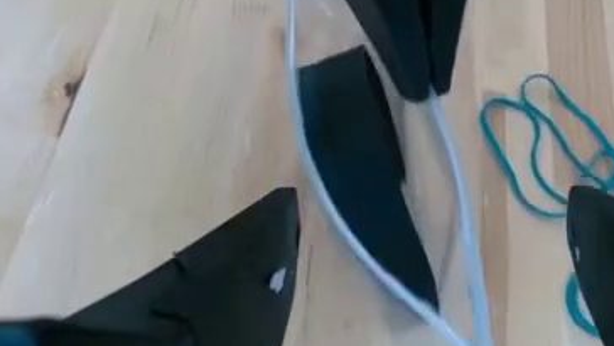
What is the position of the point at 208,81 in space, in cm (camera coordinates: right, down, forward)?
(-5.3, -5.0, 30.8)

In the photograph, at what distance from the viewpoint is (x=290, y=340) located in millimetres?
261

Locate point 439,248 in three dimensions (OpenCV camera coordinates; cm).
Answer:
(6.9, 3.9, 28.0)

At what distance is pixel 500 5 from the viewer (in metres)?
0.341

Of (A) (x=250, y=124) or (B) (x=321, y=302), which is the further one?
(A) (x=250, y=124)

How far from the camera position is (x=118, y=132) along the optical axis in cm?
29.4

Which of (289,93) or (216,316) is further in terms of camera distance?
(289,93)

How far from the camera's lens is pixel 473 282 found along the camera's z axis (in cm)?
27.4

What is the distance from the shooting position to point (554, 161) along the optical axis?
302mm

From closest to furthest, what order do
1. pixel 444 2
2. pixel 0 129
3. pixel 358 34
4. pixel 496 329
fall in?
pixel 444 2 → pixel 496 329 → pixel 0 129 → pixel 358 34

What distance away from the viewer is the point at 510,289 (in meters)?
0.274

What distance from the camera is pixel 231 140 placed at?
0.295 meters

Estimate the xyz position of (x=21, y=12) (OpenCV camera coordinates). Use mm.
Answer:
(-154, -88, 316)

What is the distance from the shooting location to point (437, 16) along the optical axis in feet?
0.395

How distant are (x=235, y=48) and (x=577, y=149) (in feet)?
0.686

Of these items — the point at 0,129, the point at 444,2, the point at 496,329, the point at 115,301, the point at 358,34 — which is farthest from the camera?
the point at 358,34

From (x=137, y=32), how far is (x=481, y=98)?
200 mm

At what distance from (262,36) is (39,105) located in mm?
119

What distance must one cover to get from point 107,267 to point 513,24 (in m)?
0.272

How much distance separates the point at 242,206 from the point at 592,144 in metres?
0.207

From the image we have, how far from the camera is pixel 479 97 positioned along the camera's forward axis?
31.5 centimetres

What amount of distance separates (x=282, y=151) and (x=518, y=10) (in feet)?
0.609

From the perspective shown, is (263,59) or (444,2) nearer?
(444,2)
